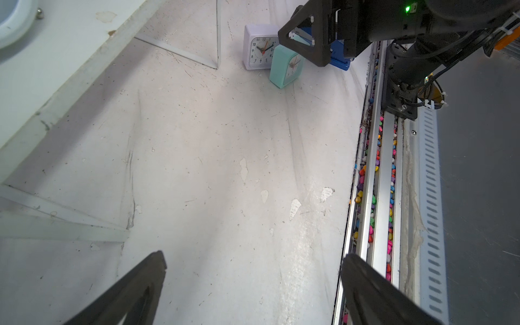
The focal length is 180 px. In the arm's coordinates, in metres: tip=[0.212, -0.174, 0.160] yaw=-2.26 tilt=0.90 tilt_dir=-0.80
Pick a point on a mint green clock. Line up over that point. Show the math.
Mint green clock: at (288, 61)
Spot straight below the gripper: (240, 255)
Offset right in the image ≈ 0.065 m
Offset up in the image ≈ 0.264 m
Image right, in the arm's axes = (cos(yaw), sin(yaw)) = (cos(-2.26), sin(-2.26)) = (-0.636, -0.772)
Image up, in the arm's axes = (-sin(yaw), cos(yaw)) = (0.772, -0.636)
Move = offset right · image right + offset up · image up = 0.065 · (-0.636, -0.772) + 0.264 · (0.772, -0.636) = (0.162, -0.218) m
Target = tip + move = (0.212, -0.174) + (0.162, -0.218) = (0.374, -0.392) m
Length of the move = √(0.162² + (-0.218)²) = 0.272 m
Already lined up (within 0.02 m)? 0.272 ≥ 0.02, so no
